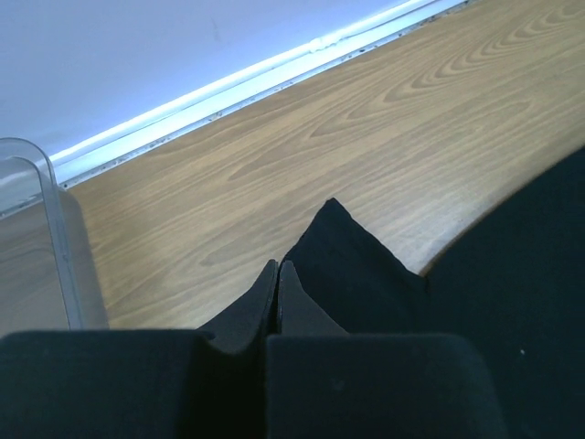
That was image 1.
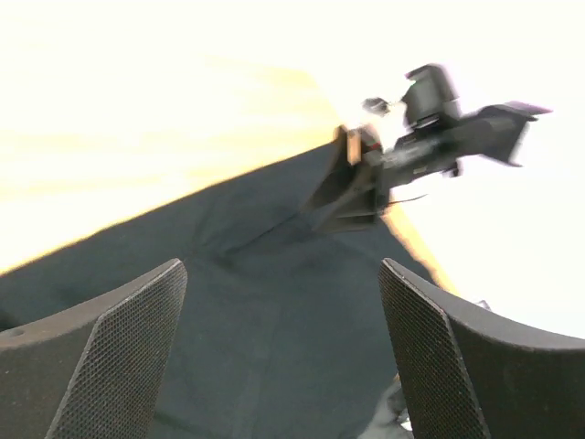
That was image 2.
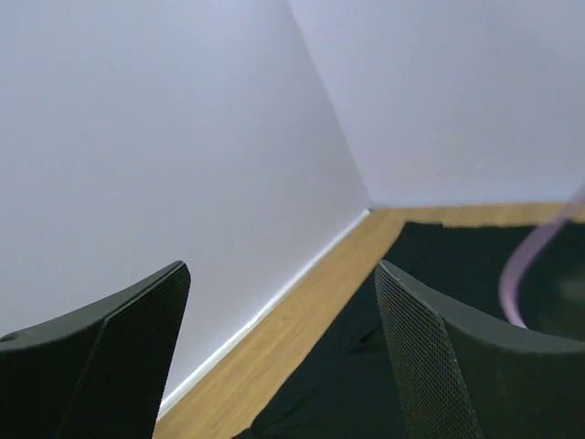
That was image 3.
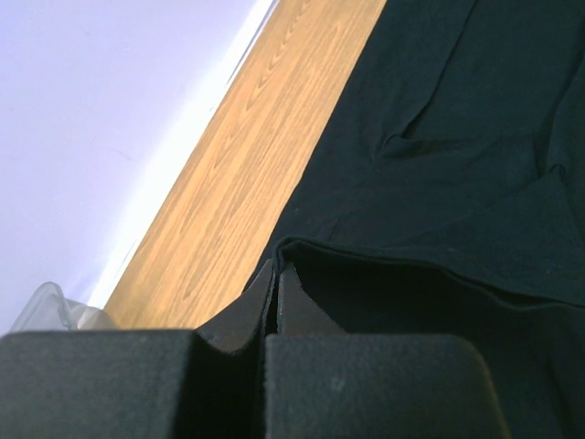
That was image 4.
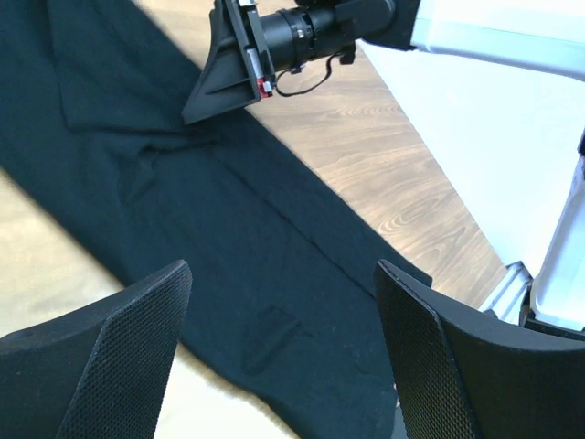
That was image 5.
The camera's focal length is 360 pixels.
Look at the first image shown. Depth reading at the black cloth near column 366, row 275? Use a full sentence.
The camera is separated from the black cloth near column 366, row 275 by 0.347 metres.
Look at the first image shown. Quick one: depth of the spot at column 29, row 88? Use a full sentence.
Measured from the camera, the spot at column 29, row 88 is 0.309 metres away.
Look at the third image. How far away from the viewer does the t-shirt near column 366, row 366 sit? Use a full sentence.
The estimated depth of the t-shirt near column 366, row 366 from the camera is 0.599 metres.
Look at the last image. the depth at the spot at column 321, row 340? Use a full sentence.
The camera sees the spot at column 321, row 340 at a depth of 0.385 metres.
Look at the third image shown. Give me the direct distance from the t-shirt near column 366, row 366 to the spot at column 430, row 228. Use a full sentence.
The 3D distance between the t-shirt near column 366, row 366 and the spot at column 430, row 228 comes to 0.434 metres.
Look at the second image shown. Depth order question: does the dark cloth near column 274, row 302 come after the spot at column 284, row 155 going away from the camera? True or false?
false
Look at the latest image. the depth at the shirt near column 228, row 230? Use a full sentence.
The shirt near column 228, row 230 sits 0.382 metres from the camera.
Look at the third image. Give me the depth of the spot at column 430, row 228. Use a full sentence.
The distance between the camera and the spot at column 430, row 228 comes out to 0.894 metres.
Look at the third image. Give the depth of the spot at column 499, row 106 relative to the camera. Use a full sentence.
The z-distance from the camera to the spot at column 499, row 106 is 0.750 metres.
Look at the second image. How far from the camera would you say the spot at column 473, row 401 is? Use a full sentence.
In camera coordinates, the spot at column 473, row 401 has a depth of 0.074 metres.
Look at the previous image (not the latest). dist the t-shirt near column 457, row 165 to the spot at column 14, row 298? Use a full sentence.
As the crow flies, the t-shirt near column 457, row 165 to the spot at column 14, row 298 is 0.562 metres.
